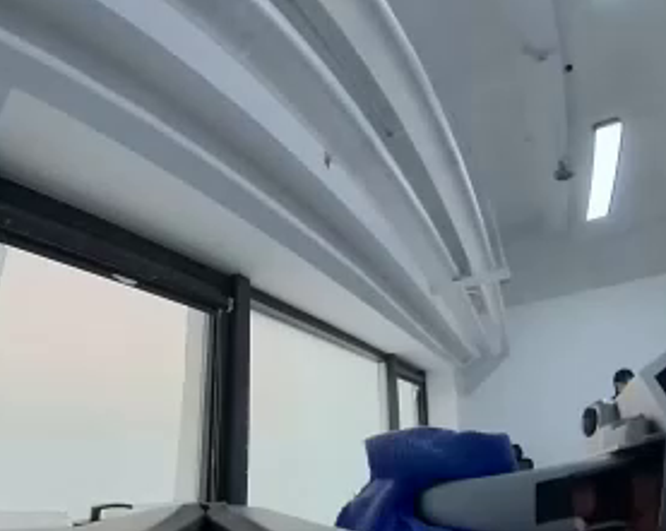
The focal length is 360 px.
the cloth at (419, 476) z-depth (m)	0.19
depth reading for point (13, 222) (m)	0.61
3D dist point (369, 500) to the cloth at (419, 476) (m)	0.03
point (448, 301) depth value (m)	2.28
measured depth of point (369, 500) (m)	0.19
